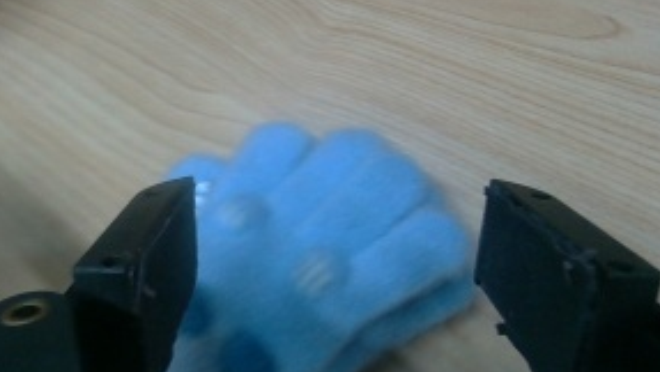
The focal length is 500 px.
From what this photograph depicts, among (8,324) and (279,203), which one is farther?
(279,203)

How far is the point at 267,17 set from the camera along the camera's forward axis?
0.670 ft

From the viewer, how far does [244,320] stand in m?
0.110

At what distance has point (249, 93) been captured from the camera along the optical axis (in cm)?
18.5

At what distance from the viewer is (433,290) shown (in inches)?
5.07

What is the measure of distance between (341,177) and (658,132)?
95 millimetres

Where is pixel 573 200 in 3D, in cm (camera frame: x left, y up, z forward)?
(-6.9, -0.4, 14.8)

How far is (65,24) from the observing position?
0.222 m

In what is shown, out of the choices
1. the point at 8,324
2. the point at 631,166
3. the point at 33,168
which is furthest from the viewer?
the point at 33,168

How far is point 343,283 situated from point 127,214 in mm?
60

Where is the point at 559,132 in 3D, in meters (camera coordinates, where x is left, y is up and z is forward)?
(-0.070, 0.017, 0.159)

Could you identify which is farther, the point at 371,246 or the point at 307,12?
the point at 307,12

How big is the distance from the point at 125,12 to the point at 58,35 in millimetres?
33

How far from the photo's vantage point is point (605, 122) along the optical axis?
0.159m

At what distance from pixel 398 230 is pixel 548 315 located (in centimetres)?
5.5

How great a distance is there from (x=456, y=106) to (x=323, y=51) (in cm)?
5.5

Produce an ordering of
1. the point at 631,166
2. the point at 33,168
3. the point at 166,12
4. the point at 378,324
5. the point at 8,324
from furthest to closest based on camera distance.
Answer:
the point at 166,12, the point at 33,168, the point at 631,166, the point at 378,324, the point at 8,324

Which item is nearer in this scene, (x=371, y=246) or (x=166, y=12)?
(x=371, y=246)

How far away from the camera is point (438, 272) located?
127mm

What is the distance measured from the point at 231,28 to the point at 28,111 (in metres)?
0.091

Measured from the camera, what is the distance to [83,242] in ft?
0.533

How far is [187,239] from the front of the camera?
9.2cm

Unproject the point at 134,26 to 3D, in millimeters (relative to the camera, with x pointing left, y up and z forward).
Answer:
(86, 70, 214)
